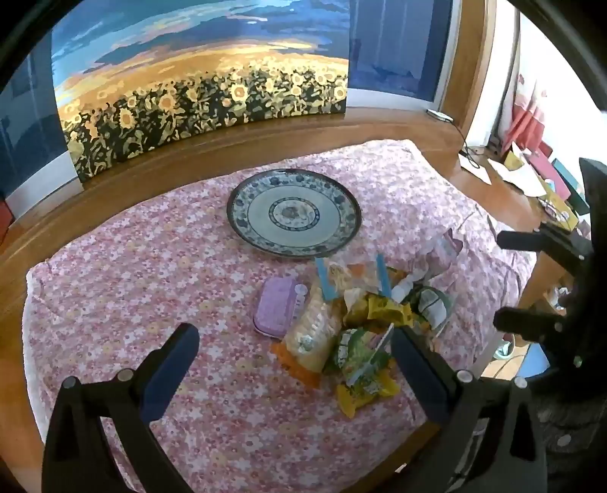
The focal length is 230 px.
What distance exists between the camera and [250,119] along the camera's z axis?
12.70 inches

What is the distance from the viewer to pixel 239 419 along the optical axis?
149 millimetres

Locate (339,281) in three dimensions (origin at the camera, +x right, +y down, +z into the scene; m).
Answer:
(0.043, 0.021, 0.209)

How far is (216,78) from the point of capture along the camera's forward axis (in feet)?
0.816

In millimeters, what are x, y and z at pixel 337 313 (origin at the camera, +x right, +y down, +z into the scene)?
(39, 49, 197)

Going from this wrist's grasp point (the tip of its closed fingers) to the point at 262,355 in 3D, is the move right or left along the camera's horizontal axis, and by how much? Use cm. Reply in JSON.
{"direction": "left", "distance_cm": 2.7}

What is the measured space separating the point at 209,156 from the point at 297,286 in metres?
0.225

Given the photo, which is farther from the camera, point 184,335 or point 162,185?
point 162,185

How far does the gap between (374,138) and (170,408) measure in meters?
0.552

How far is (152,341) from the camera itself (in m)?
0.185

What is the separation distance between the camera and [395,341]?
10.1 centimetres

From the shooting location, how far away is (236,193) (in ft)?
1.009

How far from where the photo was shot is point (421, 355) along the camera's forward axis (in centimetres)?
7.9

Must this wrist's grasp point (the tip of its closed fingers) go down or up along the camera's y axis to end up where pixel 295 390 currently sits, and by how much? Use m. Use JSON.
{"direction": "down", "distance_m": 0.075}

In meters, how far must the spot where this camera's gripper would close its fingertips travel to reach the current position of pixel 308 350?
0.050

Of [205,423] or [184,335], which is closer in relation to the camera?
[184,335]

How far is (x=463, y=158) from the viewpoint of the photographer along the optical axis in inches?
22.99

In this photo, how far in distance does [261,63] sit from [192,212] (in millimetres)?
254

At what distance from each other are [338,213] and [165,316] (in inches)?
9.90

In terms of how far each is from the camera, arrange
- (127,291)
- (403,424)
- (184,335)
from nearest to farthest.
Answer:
(184,335) < (403,424) < (127,291)

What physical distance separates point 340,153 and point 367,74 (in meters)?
0.257

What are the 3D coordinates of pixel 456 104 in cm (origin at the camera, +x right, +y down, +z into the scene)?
(56.9, -53.7, 51.7)

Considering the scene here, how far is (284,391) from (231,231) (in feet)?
0.646

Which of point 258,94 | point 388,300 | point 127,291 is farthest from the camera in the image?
point 258,94

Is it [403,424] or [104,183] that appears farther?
[104,183]

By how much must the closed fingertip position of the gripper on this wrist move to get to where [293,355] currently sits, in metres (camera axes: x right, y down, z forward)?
(0.000, 0.037, 0.030)

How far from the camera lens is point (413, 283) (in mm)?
209
